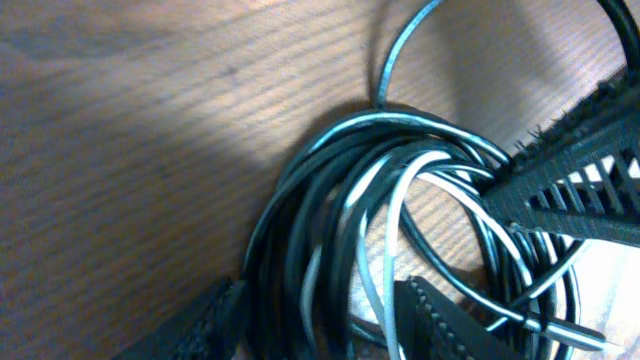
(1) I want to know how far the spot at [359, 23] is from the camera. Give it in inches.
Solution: Roughly 5.2 in.
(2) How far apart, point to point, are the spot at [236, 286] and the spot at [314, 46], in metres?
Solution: 0.088 m
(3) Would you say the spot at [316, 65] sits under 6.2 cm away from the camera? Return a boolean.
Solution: False
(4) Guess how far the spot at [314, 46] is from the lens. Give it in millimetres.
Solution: The depth is 121 mm.
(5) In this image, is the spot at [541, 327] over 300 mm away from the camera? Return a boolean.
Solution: False
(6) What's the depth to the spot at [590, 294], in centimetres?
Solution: About 17.4 cm from the camera.
